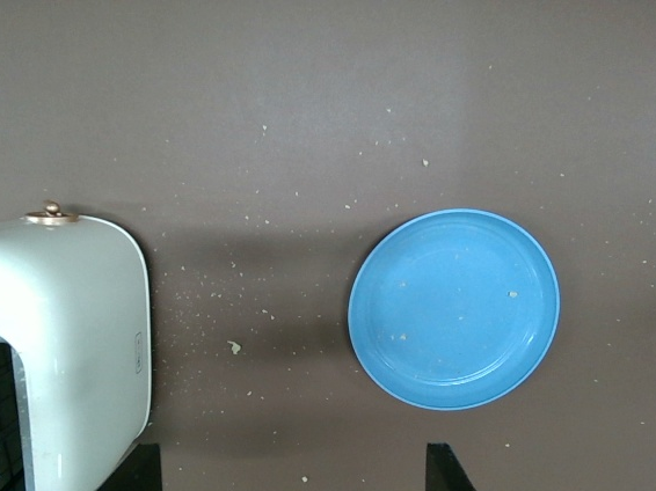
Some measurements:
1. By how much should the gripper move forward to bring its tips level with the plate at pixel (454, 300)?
10.9 inches.
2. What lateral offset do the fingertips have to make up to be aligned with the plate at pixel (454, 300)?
Right 5.4 inches.
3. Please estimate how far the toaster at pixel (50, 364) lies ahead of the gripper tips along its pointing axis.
4.6 inches.
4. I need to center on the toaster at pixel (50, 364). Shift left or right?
Left.
